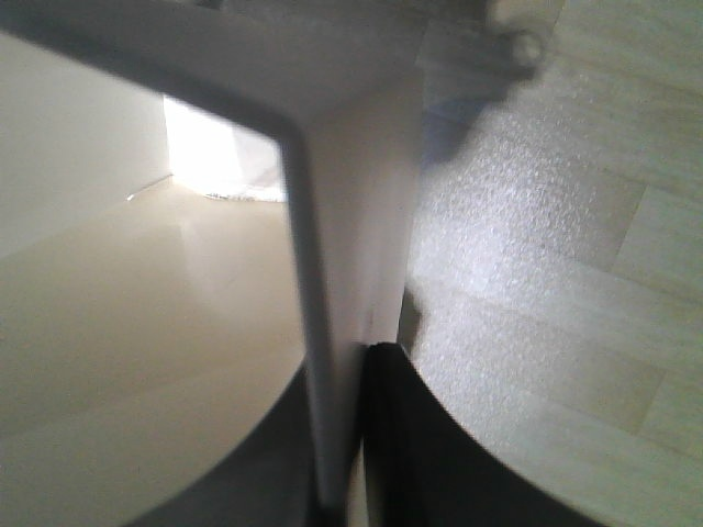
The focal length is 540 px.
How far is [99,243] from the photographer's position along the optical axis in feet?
1.34

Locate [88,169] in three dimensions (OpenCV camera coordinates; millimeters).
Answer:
(-197, -56, 405)

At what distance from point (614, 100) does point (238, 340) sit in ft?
1.88

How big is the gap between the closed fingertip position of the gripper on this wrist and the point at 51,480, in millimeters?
168

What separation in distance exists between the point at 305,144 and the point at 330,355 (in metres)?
0.05

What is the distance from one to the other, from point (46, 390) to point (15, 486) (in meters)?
0.06

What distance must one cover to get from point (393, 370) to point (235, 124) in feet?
0.18

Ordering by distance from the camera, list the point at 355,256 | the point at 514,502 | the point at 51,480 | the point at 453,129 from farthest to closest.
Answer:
the point at 453,129 > the point at 51,480 > the point at 355,256 > the point at 514,502

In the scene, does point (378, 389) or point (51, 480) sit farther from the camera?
point (51, 480)

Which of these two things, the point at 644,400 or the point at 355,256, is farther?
the point at 644,400

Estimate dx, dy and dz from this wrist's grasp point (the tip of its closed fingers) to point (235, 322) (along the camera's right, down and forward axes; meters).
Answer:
(-0.076, 0.020, 0.227)

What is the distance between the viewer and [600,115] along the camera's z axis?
2.224ft

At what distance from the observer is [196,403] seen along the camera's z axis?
275mm

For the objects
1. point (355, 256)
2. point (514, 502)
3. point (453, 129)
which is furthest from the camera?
point (453, 129)

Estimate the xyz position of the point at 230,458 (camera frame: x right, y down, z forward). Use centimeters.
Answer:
(-1.6, 2.9, 7.3)

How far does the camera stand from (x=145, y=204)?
0.51m

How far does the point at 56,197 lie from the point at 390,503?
0.39 metres

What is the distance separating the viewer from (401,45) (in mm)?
686

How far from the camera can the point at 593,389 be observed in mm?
722

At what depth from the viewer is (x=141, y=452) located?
0.779 feet

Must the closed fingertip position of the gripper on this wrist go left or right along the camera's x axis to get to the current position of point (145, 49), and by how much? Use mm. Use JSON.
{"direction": "left", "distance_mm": 27}

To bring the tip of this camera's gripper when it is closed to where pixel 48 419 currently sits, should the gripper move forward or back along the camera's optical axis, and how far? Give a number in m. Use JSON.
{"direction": "forward", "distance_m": 0.130}

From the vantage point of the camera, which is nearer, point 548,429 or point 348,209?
point 348,209

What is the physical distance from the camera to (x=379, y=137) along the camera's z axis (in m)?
0.10

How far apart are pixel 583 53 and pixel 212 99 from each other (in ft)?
2.33

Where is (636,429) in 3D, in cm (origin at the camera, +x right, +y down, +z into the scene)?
(37.2, 24.4, 71.8)

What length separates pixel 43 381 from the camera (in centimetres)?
27.1
